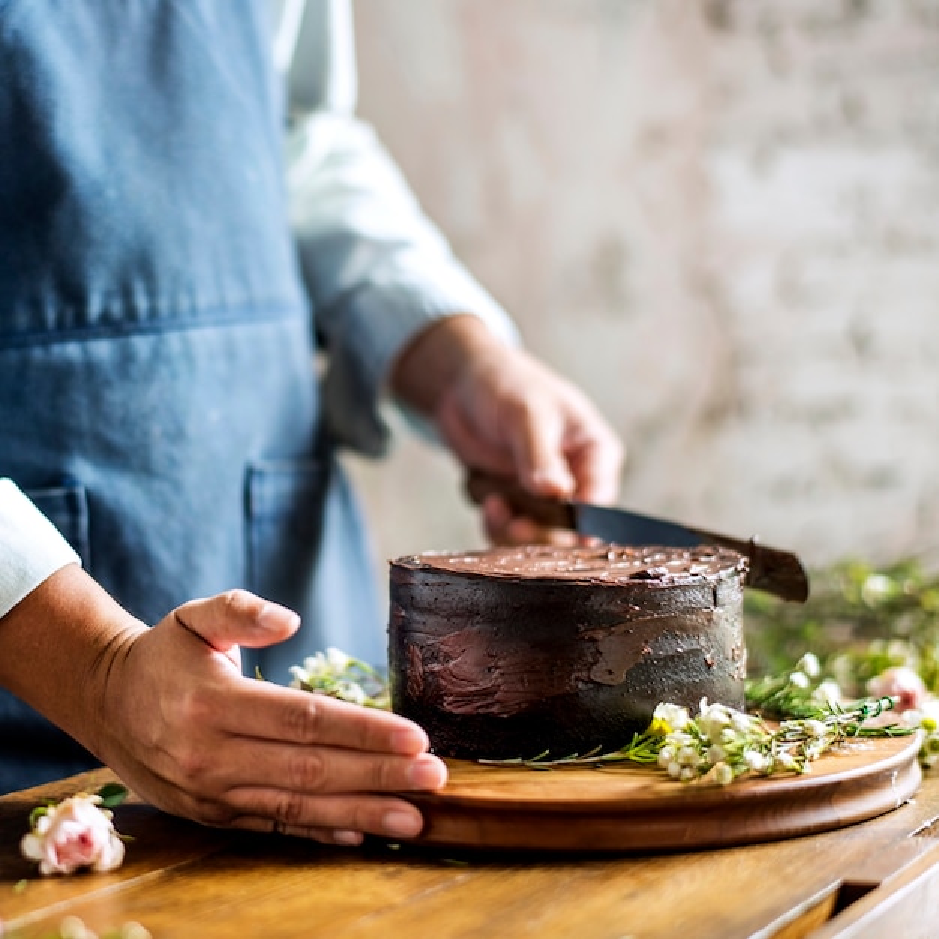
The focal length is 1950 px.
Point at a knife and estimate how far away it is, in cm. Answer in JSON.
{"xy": [644, 533], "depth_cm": 115.8}
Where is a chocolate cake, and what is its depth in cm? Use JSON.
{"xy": [560, 644], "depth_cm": 93.7}
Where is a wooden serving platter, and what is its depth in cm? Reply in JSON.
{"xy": [665, 804], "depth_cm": 88.1}
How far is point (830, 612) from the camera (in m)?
1.426
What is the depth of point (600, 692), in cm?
94.2
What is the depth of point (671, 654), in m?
0.954
